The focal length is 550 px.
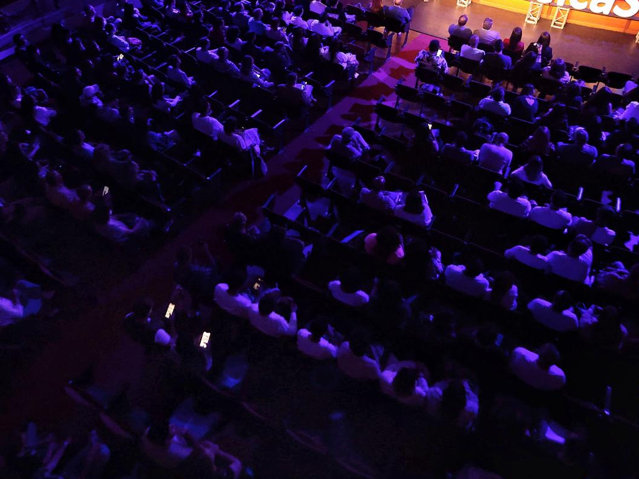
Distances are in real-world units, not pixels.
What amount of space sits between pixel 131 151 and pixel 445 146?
4.53 metres

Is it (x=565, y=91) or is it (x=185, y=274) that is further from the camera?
(x=565, y=91)

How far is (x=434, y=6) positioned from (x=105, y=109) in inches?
342

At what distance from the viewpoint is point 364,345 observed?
5205 mm

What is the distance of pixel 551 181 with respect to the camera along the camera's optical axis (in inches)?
311

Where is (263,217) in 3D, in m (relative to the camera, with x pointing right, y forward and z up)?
(-0.83, 7.90, 0.34)

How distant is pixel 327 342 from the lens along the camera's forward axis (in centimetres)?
554

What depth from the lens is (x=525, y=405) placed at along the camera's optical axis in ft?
17.8

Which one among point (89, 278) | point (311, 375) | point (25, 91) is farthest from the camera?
point (25, 91)

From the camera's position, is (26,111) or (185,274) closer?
(185,274)

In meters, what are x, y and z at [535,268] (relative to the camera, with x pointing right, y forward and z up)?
(2.28, 6.16, -0.28)

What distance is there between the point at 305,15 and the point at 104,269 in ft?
23.6

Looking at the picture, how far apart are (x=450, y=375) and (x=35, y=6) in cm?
1098

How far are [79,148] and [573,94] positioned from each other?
7580 mm

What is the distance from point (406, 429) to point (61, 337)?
13.1ft

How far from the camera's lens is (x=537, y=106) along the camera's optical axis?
9.00 m

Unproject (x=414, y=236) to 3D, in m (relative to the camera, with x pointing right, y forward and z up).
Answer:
(1.14, 6.87, 0.06)

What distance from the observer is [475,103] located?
32.8 feet

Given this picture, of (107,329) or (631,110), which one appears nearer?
(107,329)

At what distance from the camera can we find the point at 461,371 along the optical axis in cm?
568

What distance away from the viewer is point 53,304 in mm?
6534

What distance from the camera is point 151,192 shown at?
281 inches

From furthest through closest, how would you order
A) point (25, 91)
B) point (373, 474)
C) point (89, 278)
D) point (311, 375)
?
point (25, 91) > point (89, 278) > point (311, 375) > point (373, 474)
